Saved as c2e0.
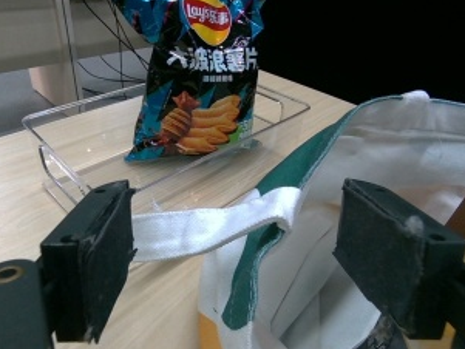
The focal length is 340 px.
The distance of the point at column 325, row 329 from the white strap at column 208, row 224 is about 5.8 inches.
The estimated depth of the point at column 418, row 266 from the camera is 2.8 inches.
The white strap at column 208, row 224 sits 6.2 inches from the camera.
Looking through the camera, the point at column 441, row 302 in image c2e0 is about 2.8 inches away.
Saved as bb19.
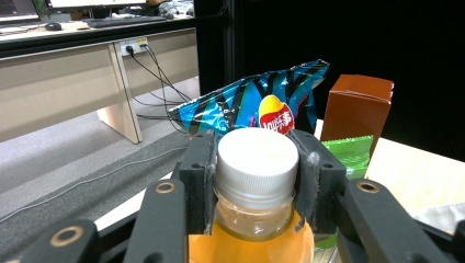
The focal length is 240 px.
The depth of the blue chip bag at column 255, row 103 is 8.6 inches.
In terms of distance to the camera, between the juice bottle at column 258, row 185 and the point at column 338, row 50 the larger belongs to the point at column 338, row 50.
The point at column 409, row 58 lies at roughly 35.8 inches from the camera.
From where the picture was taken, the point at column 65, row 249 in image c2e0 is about 2.5 inches away.
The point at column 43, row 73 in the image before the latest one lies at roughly 68.0 inches from the camera.
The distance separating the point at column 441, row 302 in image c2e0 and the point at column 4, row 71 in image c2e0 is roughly 64.8 inches.
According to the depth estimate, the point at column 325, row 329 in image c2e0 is 9.6 inches from the camera.
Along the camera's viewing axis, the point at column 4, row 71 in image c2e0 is 51.7 inches out.
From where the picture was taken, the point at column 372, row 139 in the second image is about 8.0 inches away.
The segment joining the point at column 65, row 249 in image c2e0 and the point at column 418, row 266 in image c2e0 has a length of 2.8 inches.
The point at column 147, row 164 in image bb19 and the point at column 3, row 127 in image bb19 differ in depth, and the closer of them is the point at column 3, row 127 in image bb19.
